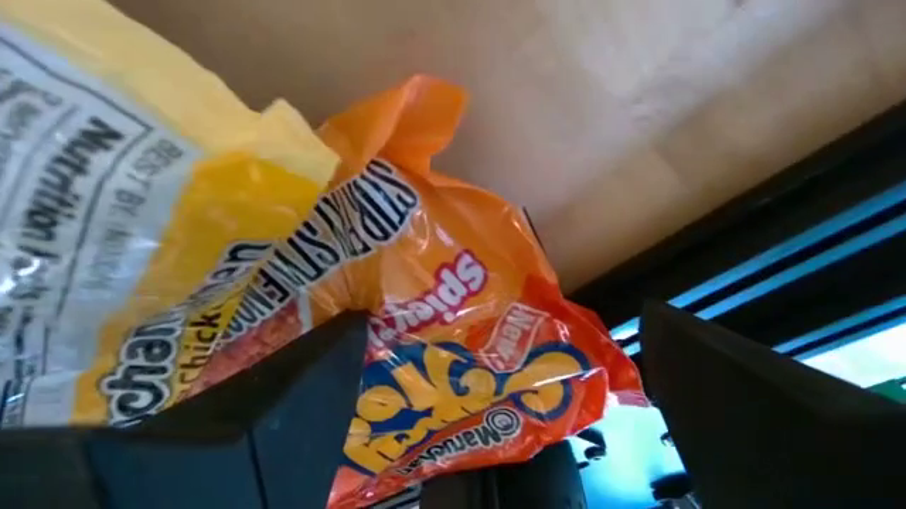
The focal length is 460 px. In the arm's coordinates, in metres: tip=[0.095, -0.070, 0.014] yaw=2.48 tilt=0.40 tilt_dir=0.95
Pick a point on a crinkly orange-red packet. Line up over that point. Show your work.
Crinkly orange-red packet: pixel (467, 355)
Going straight down, the gripper lands at: (495, 333)
Gap right in the picture: about -0.007 m
Gap up in the picture: about 0.004 m
Picture right, in the arm's axes = (cos(yaw), sin(yaw)) = (cos(2.48), sin(2.48)) = (-0.789, 0.614)
Picture up, in the arm's axes = (-sin(yaw), cos(yaw)) = (-0.614, -0.789)
Move = gap right * picture right + gap up * picture up = -0.007 * (-0.789, 0.614) + 0.004 * (-0.614, -0.789) = (0.003, -0.007) m
New position = tip + move = (0.095, -0.070) + (0.003, -0.007) = (0.098, -0.077) m
Distance to move = sqrt(0.003^2 + (-0.007)^2) = 0.008 m
Lined up to begin with (within 0.02 m)? 0.008 < 0.02, so yes
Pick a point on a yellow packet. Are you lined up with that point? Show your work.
Yellow packet: pixel (129, 241)
Going straight down, the gripper lands at: (495, 333)
Gap right in the picture: about -0.058 m
Gap up in the picture: about 0.045 m
Picture right, in the arm's axes = (cos(yaw), sin(yaw)) = (cos(2.48), sin(2.48)) = (-0.789, 0.614)
Picture up, in the arm's axes = (-sin(yaw), cos(yaw)) = (-0.614, -0.789)
Move = gap right * picture right + gap up * picture up = -0.058 * (-0.789, 0.614) + 0.045 * (-0.614, -0.789) = (0.018, -0.071) m
New position = tip + move = (0.095, -0.070) + (0.018, -0.071) = (0.113, -0.141) m
Distance to move = sqrt(0.018^2 + (-0.071)^2) = 0.073 m
Lined up (within 0.02 m)? 0.073 >= 0.02, so no
